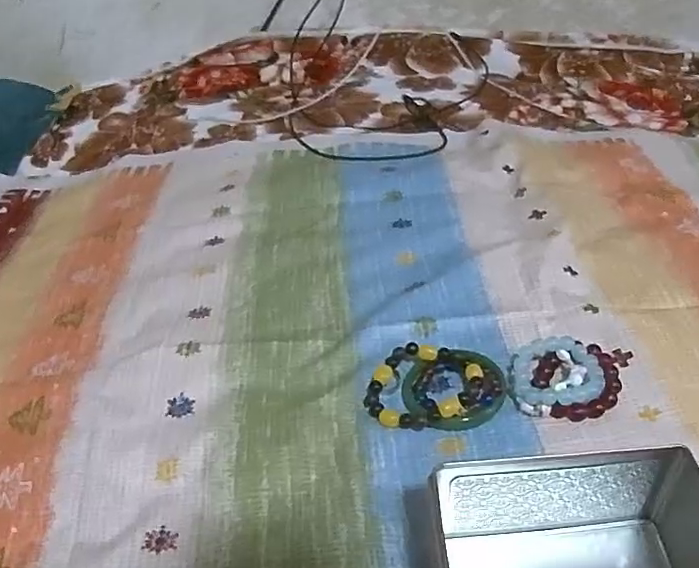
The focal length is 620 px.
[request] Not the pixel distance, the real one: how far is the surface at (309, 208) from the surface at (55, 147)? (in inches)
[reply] 19.5 inches
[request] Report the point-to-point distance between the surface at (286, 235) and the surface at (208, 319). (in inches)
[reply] 5.4 inches
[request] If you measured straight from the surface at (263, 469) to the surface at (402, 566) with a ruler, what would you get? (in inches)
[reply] 4.4 inches
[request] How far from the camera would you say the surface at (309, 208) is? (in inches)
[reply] 25.9 inches
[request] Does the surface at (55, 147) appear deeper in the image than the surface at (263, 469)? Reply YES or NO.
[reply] YES
